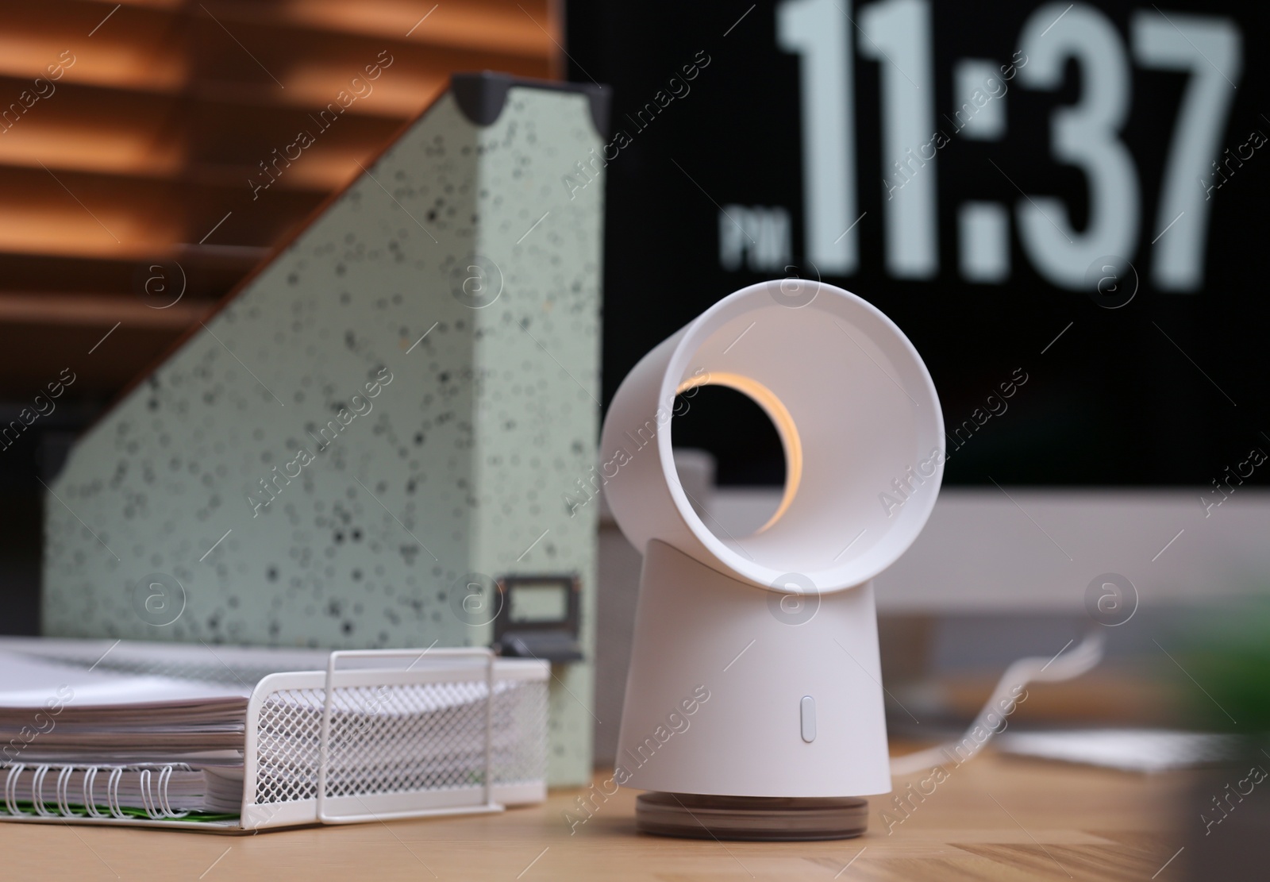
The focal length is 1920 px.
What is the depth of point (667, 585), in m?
0.65
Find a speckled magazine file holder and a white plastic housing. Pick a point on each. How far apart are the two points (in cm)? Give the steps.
Speckled magazine file holder: pixel (368, 414), depth ~ 77.0 cm
White plastic housing: pixel (780, 569), depth ~ 63.8 cm
Difference in the image plane ~ 16.4 cm
Depth difference = 77.0 - 63.8 = 13.2 cm
Straight-line distance = sqrt(difference in the image plane**2 + depth difference**2) = sqrt(16.4**2 + 13.2**2) = 21.1 cm
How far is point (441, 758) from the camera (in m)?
0.70
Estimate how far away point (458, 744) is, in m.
0.71
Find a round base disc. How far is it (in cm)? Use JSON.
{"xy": [749, 818], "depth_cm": 63.0}
